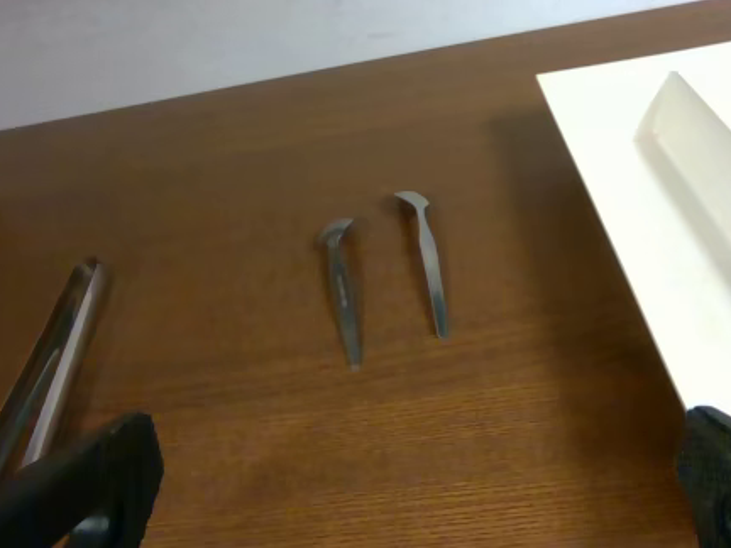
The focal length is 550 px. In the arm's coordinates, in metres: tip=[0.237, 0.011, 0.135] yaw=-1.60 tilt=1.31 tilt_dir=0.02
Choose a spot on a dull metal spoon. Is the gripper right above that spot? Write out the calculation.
Dull metal spoon: pixel (332, 234)
Where the gripper would land: below the picture
Gap right in the picture ≈ -0.087 m
Gap up in the picture ≈ 0.237 m
Picture right, in the arm's axes = (cos(yaw), sin(yaw)) = (cos(-1.60), sin(-1.60)) = (-0.029, -1.000)
Picture up, in the arm's axes = (-sin(yaw), cos(yaw)) = (1.000, -0.029)
Move = gap right · picture right + gap up · picture up = -0.087 · (-0.029, -1.000) + 0.237 · (1.000, -0.029) = (0.240, 0.080) m
New position = tip + move = (0.237, 0.011) + (0.240, 0.080) = (0.477, 0.091) m
Length of the move = √(0.240² + 0.080²) = 0.253 m
Lined up (within 0.02 m)? 0.253 ≥ 0.02, so no
